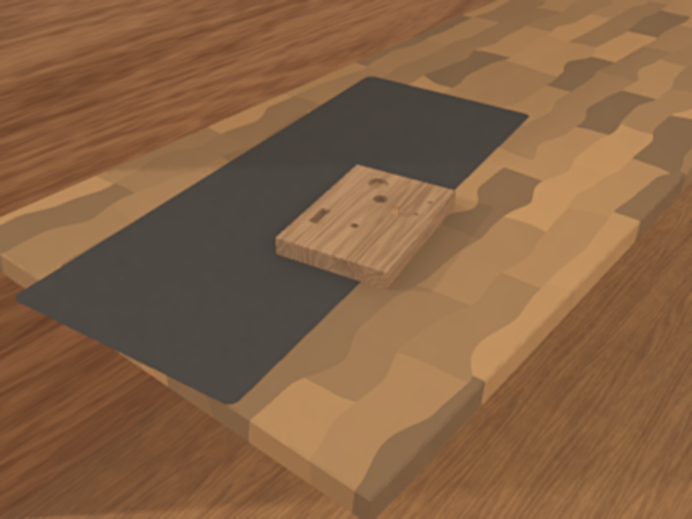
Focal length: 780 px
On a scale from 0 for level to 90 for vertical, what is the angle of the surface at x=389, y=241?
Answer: About 0°.
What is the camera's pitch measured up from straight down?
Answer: About 55°.
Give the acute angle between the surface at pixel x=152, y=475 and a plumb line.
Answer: About 90°.
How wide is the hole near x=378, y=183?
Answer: About 2 centimetres.
